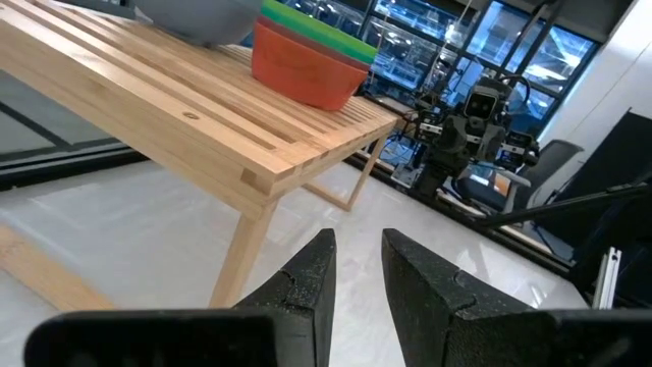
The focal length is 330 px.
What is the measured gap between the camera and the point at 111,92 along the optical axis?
162 millimetres

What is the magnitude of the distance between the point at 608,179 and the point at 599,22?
1879mm

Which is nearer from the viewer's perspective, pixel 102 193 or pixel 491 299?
pixel 491 299

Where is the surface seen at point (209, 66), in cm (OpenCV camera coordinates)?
(-10.1, -10.2, 27.7)

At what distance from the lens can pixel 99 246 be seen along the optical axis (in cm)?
28.5

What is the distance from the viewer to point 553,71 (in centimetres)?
399.3

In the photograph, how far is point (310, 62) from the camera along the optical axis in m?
0.28

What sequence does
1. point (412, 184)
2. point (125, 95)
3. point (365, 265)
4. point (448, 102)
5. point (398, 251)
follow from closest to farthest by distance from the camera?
point (398, 251)
point (125, 95)
point (365, 265)
point (448, 102)
point (412, 184)

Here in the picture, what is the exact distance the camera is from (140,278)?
274 mm

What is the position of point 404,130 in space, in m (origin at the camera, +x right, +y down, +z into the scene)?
(0.136, -0.101, 0.592)

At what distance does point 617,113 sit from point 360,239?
169.09 inches

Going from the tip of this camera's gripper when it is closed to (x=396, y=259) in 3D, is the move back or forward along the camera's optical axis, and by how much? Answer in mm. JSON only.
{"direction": "back", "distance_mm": 21}

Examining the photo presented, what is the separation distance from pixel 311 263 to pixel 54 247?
29.0 centimetres

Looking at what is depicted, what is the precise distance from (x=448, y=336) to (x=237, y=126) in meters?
0.15

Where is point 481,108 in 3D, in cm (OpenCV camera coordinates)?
(25.8, -13.3, 55.6)

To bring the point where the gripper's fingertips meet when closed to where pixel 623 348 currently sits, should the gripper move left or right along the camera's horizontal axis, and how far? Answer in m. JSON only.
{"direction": "right", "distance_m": 0.022}

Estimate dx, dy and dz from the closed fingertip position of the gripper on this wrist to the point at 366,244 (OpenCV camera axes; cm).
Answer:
(4.4, 6.3, 37.0)

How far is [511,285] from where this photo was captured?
562 millimetres

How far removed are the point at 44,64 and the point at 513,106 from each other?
61.3 centimetres

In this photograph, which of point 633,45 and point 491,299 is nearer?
point 491,299

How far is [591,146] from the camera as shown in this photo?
3.58 meters

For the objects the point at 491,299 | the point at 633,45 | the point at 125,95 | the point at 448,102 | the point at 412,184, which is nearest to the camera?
the point at 491,299

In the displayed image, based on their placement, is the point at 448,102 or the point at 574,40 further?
the point at 574,40

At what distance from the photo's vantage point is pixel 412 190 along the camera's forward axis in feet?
2.45

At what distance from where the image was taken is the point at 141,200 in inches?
14.11

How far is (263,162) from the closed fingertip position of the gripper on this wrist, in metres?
0.07

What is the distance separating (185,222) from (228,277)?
0.711 feet
